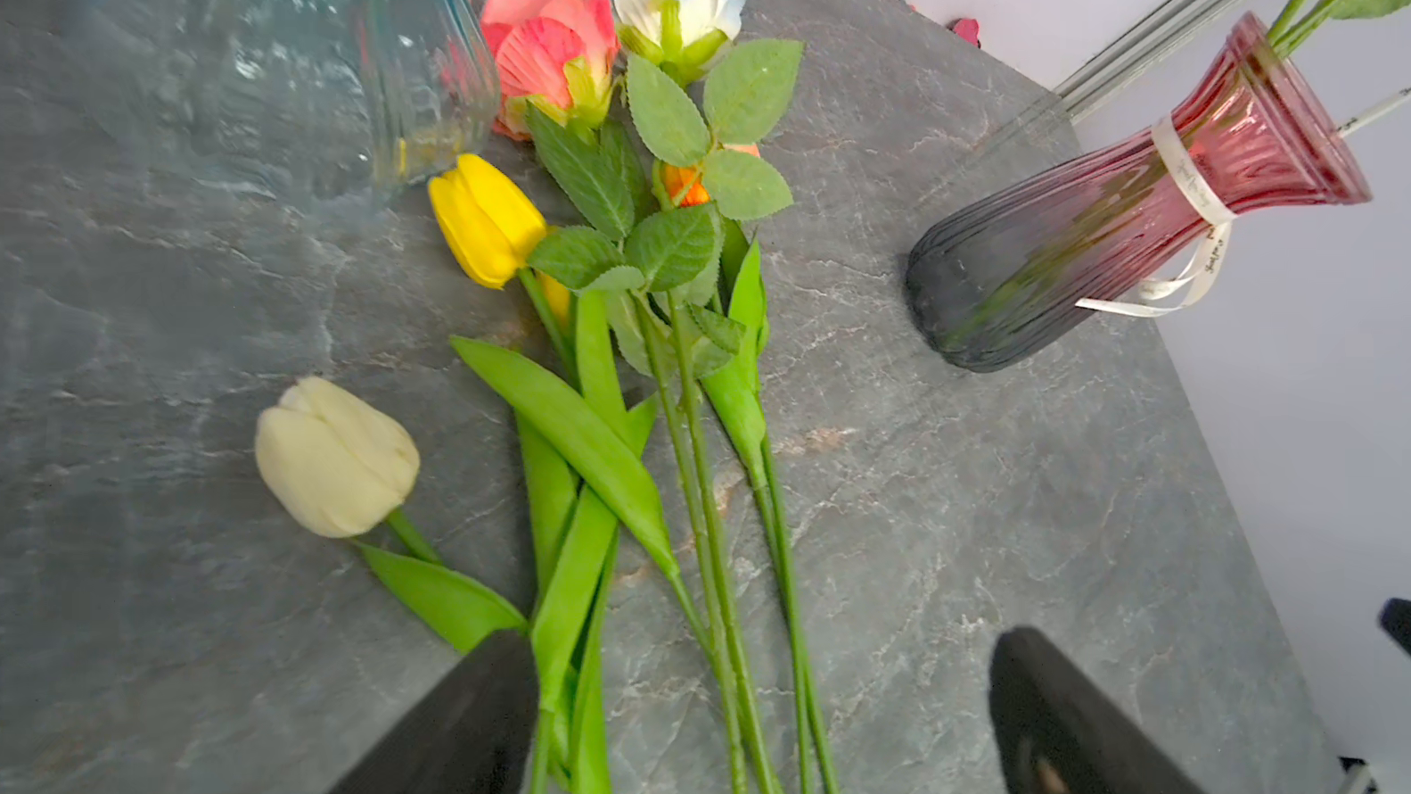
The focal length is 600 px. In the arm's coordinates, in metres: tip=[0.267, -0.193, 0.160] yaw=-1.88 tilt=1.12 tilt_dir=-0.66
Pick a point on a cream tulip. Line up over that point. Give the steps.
Cream tulip: at (339, 459)
Spot straight below the gripper: (500, 682)
Error right in the image ≈ -0.063 m
Error up in the image ≈ 0.050 m
Image right, in the arm's axes = (cos(yaw), sin(yaw)) = (cos(-1.88), sin(-1.88)) = (-0.304, -0.953)
Image up, in the arm's axes = (-sin(yaw), cos(yaw)) = (0.953, -0.304)
Move = error right × image right + error up × image up = -0.063 × (-0.304, -0.953) + 0.050 × (0.953, -0.304) = (0.067, 0.045) m
Target = tip + move = (0.267, -0.193) + (0.067, 0.045) = (0.334, -0.148) m
Distance to move = √(0.067² + 0.045²) = 0.081 m
Already lined up (within 0.02 m)? 0.081 ≥ 0.02, so no
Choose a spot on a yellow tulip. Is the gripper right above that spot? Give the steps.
Yellow tulip: at (488, 218)
Spot straight below the gripper: (500, 682)
Error right in the image ≈ -0.044 m
Error up in the image ≈ 0.134 m
Image right, in the arm's axes = (cos(yaw), sin(yaw)) = (cos(-1.88), sin(-1.88)) = (-0.304, -0.953)
Image up, in the arm's axes = (-sin(yaw), cos(yaw)) = (0.953, -0.304)
Move = error right × image right + error up × image up = -0.044 × (-0.304, -0.953) + 0.134 × (0.953, -0.304) = (0.141, 0.001) m
Target = tip + move = (0.267, -0.193) + (0.141, 0.001) = (0.408, -0.192) m
Distance to move = √(0.141² + 0.001²) = 0.141 m
Lined up (within 0.02 m)? 0.141 ≥ 0.02, so no
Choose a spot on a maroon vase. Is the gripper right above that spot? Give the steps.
Maroon vase: at (1063, 240)
Spot straight below the gripper: (500, 682)
Error right in the image ≈ 0.242 m
Error up in the image ≈ 0.206 m
Image right, in the arm's axes = (cos(yaw), sin(yaw)) = (cos(-1.88), sin(-1.88)) = (-0.304, -0.953)
Image up, in the arm's axes = (-sin(yaw), cos(yaw)) = (0.953, -0.304)
Move = error right × image right + error up × image up = 0.242 × (-0.304, -0.953) + 0.206 × (0.953, -0.304) = (0.123, -0.293) m
Target = tip + move = (0.267, -0.193) + (0.123, -0.293) = (0.390, -0.486) m
Distance to move = √(0.123² + (-0.293)²) = 0.318 m
Lined up (within 0.02 m)? 0.318 ≥ 0.02, so no
